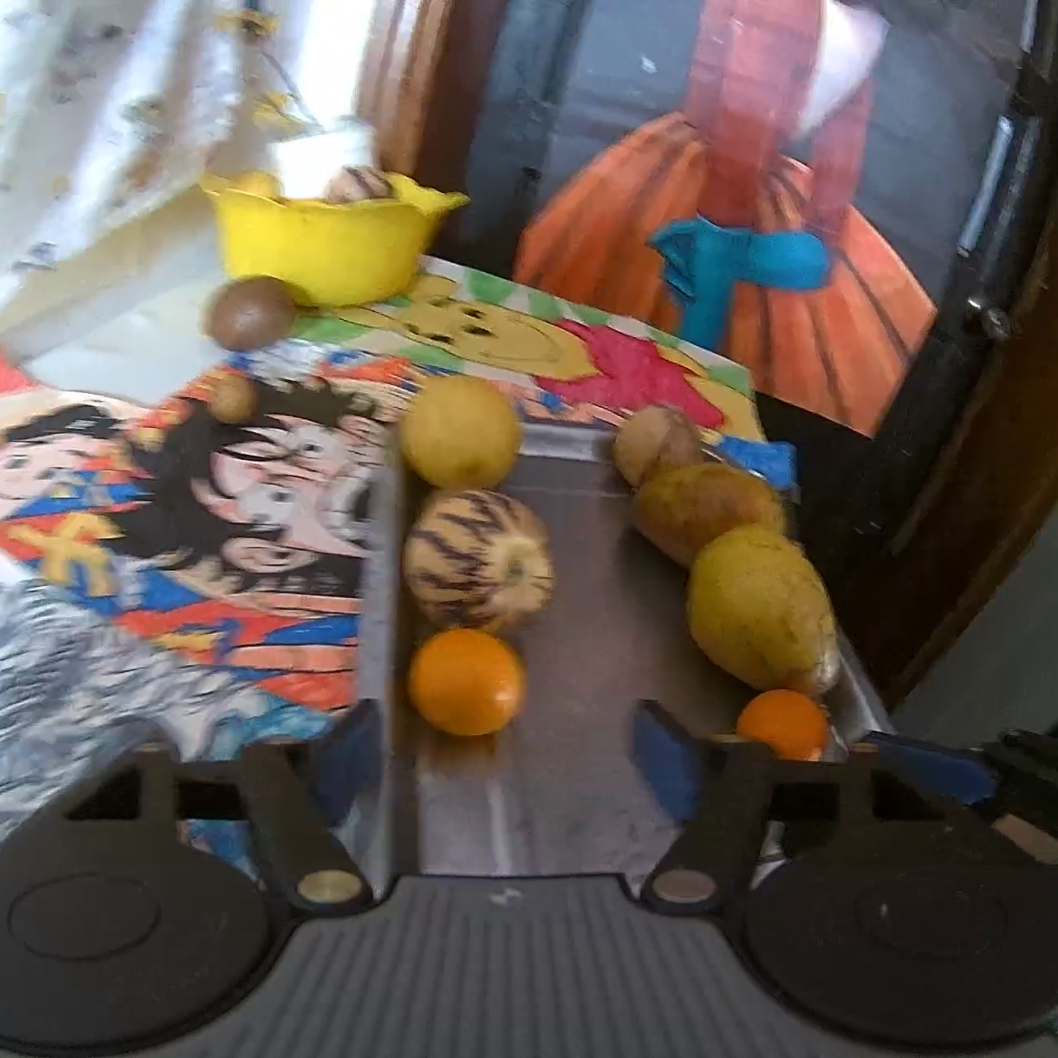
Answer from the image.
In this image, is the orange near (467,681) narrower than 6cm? Yes
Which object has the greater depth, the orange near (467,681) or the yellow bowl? The yellow bowl
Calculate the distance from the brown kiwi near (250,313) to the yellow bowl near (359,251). Roughly 10.1cm
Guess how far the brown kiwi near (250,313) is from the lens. Roughly 34.0cm
